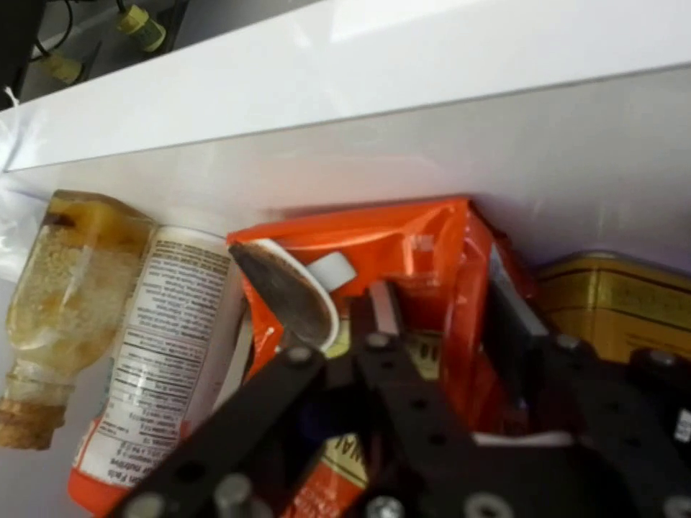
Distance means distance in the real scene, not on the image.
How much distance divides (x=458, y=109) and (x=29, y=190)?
0.739ft

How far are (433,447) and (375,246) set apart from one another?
8.7 centimetres

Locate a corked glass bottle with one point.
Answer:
(75, 273)

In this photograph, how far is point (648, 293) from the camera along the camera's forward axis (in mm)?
169

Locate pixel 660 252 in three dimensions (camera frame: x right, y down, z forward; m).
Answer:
(0.096, -0.002, 0.161)

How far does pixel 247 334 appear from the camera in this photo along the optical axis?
28.3 cm

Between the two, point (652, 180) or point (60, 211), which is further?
point (60, 211)

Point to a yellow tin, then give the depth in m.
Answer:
[643, 309], 0.168 m

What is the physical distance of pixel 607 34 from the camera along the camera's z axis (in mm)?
92

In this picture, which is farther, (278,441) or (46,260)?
(46,260)

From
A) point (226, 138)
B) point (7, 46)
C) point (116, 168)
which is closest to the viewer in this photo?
point (226, 138)

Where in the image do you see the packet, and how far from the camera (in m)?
(357, 233), 0.169 m

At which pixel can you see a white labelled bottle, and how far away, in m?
[169,331], 0.258 m

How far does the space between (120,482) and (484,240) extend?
0.20 m

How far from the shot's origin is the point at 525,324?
0.458ft

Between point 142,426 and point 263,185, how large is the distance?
0.14 m

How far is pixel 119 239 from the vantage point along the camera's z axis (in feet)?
0.84

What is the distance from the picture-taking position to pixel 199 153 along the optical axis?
6.57 inches

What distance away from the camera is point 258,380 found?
0.360 feet

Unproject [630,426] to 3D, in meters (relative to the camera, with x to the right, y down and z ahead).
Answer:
(0.050, 0.029, 0.093)

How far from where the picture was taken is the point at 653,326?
0.17 meters
